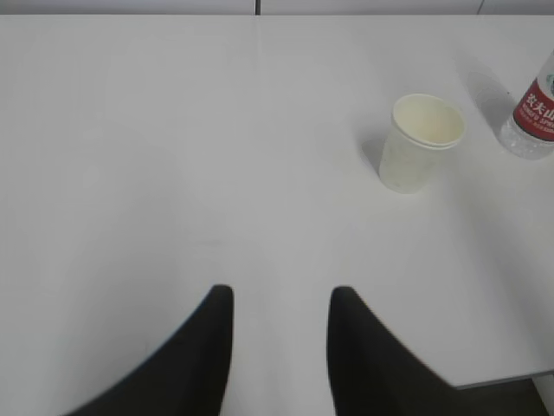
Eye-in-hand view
Is the cup at (418, 142) less than 20 inches from the gripper's fingertips? -> yep
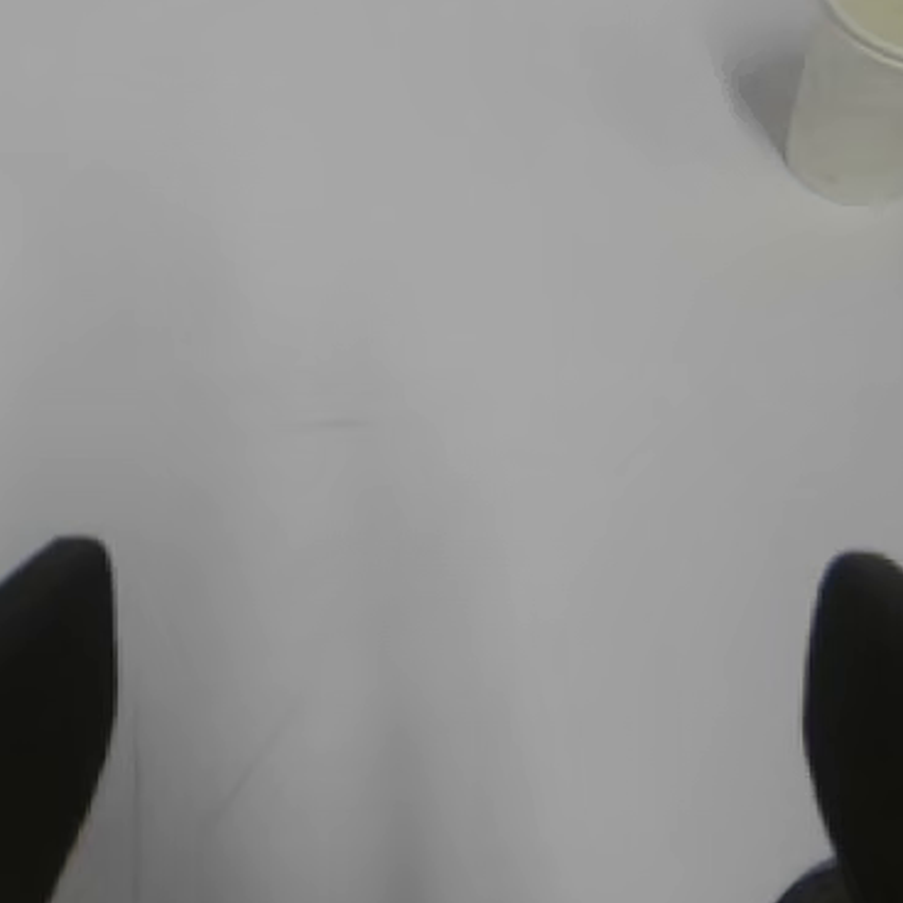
Is the cup at (901, 62) less than 24 inches from the gripper's fingertips? -> yep
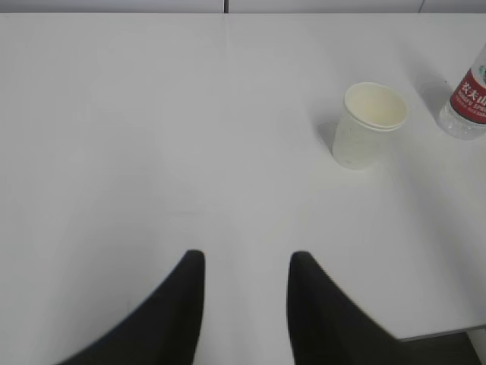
Is the cup at (367, 124) less than 5.8 inches from the gripper's fingertips? -> nope
